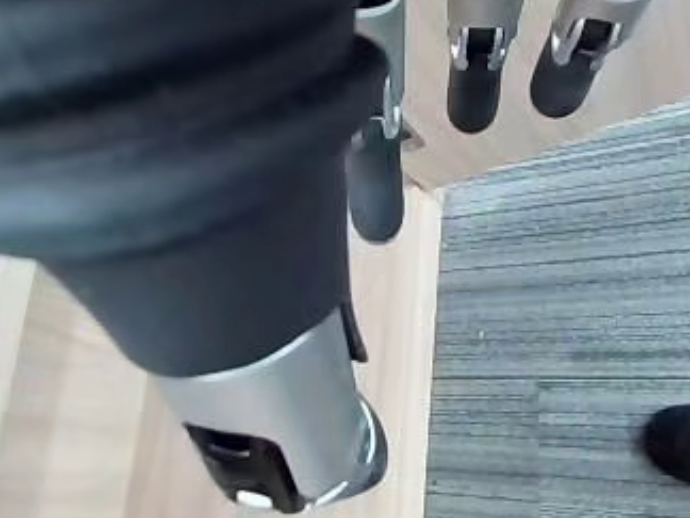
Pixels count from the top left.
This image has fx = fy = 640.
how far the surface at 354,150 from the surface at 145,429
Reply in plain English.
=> About 604 mm, straight-line.
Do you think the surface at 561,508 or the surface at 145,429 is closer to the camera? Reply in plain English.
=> The surface at 561,508 is the nearer one.
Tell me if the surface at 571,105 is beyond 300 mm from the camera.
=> no
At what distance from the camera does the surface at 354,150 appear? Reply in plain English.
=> I'd say 149 mm.
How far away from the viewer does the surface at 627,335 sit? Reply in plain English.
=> Close to 600 mm.
